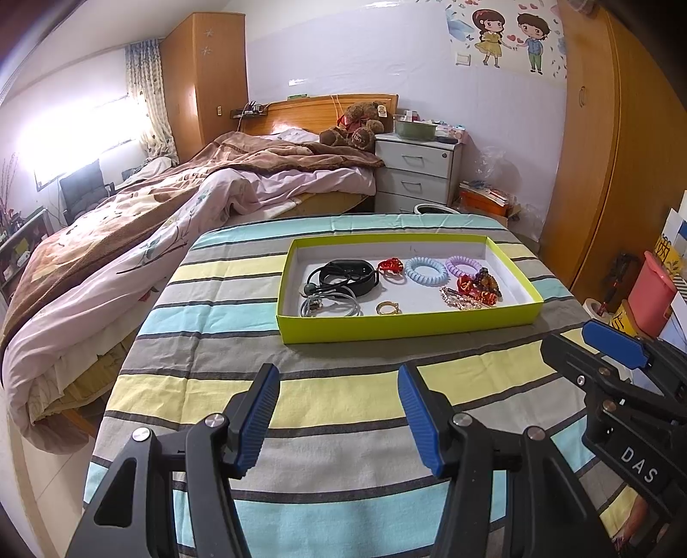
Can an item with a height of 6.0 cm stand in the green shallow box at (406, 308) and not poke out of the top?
No.
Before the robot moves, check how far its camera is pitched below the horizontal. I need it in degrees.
About 36 degrees.
